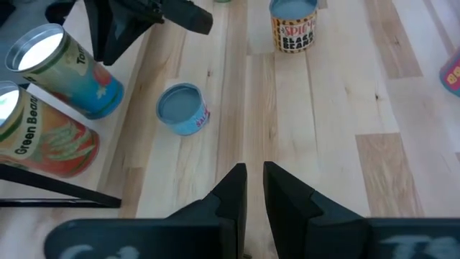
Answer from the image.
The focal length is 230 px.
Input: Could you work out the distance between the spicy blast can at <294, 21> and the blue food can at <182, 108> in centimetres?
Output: 18.6
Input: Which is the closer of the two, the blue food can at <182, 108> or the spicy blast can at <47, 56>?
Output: spicy blast can
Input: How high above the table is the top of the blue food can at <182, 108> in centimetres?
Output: 3.1
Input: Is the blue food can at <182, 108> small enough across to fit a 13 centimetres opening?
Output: yes
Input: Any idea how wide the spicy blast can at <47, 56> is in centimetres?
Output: 6.3
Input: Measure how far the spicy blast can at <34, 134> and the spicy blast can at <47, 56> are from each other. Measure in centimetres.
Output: 8.2
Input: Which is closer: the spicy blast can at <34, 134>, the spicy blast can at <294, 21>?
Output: spicy blast can at <34, 134>
